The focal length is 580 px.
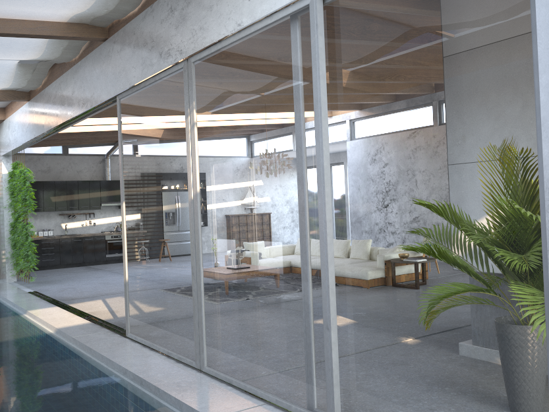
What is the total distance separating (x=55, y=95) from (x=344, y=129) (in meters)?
6.54

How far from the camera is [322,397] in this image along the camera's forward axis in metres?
3.72

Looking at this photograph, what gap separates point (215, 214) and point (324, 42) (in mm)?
1788

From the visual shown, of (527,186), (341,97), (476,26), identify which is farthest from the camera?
(341,97)

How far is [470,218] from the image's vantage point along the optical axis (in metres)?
2.83

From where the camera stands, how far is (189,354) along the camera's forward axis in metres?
5.31

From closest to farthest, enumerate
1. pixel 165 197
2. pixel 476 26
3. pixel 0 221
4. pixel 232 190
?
pixel 476 26 → pixel 232 190 → pixel 165 197 → pixel 0 221

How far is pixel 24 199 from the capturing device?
11753mm

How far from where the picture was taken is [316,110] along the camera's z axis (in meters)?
3.64

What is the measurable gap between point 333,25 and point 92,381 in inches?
144

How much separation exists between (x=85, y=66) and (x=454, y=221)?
19.7 ft

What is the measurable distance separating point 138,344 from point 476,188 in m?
4.52

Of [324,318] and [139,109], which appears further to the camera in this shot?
[139,109]

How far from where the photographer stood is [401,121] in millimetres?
3177

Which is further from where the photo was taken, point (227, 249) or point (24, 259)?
point (24, 259)

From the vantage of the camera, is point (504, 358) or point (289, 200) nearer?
point (504, 358)

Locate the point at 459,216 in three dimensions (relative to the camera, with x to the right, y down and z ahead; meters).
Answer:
(0.92, 0.05, 2.88)

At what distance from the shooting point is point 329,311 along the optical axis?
11.9 ft

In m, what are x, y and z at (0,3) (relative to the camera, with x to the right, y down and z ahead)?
(-2.61, -1.93, 5.60)

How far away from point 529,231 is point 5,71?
8397 mm

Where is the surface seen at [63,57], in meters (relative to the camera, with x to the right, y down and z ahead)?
(-2.83, -2.00, 7.87)

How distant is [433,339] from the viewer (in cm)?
305

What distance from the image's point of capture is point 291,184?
3.91m
